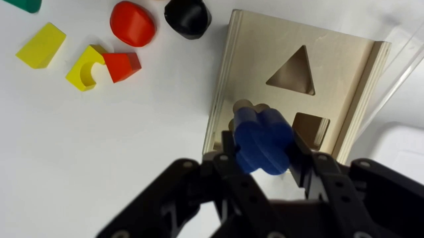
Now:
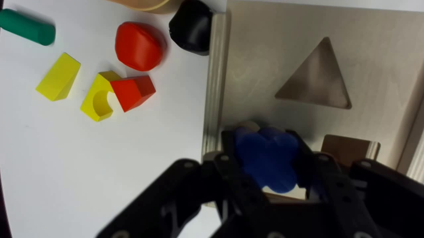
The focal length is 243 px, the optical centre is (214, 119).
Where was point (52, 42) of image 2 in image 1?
[37, 10]
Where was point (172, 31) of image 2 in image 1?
[167, 14]
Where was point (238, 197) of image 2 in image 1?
on the gripper
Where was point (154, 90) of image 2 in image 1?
[140, 67]
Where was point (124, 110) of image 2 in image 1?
[114, 81]
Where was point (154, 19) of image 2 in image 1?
[146, 2]
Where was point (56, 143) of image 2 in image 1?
[29, 113]
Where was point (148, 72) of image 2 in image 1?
[136, 50]
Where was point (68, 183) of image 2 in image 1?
[38, 155]
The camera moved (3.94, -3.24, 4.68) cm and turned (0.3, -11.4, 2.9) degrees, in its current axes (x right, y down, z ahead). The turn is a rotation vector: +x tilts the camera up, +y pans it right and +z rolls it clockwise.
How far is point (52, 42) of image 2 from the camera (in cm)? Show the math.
Match in image 1: (37, 10)
Lens distortion: small
Without the rotation = (37, 10) rotated by (-0.3, 11.4, -2.9) degrees = (98, 31)
Disparity in x = 98 - 52 = 46 px
Pixels from centre = 98 - 214 = -116 px
Depth = (focal length × move right - pixels from centre × move ahead) / disparity = (243 × 3.94 - (-116) × 4.68) / 46 = (957.42 - (-542.88)) / 46 = 1500.3 / 46 = 32.6 cm
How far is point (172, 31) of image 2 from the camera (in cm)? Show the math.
Match in image 1: (167, 14)
Lens distortion: small
Without the rotation = (167, 14) rotated by (-0.3, 11.4, -2.9) degrees = (211, 19)
Disparity in x = 211 - 172 = 39 px
Pixels from centre = 211 - 214 = -3 px
Depth = (focal length × move right - pixels from centre × move ahead) / disparity = (243 × 3.94 - (-3) × 4.68) / 39 = (957.42 - (-14.04)) / 39 = 971.46 / 39 = 24.9 cm
